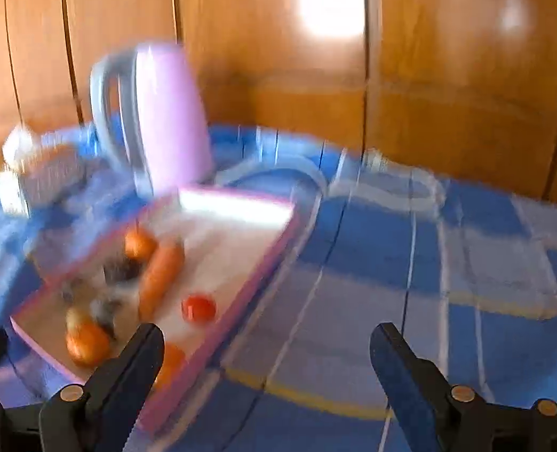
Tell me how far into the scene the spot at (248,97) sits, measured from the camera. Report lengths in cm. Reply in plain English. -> It's about 60.8cm away.
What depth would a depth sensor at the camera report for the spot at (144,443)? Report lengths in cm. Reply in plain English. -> Roughly 16.9cm from the viewpoint.
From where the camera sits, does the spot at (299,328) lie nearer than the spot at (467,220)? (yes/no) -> yes
